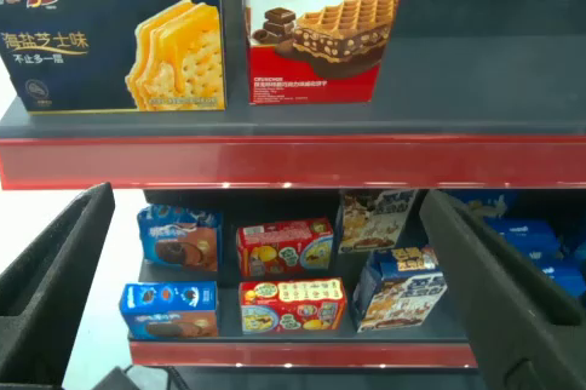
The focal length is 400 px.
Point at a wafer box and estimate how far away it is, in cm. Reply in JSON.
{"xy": [108, 56], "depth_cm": 25.1}
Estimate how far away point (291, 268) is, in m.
0.63
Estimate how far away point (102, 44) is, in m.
0.25
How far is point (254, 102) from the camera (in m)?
0.28
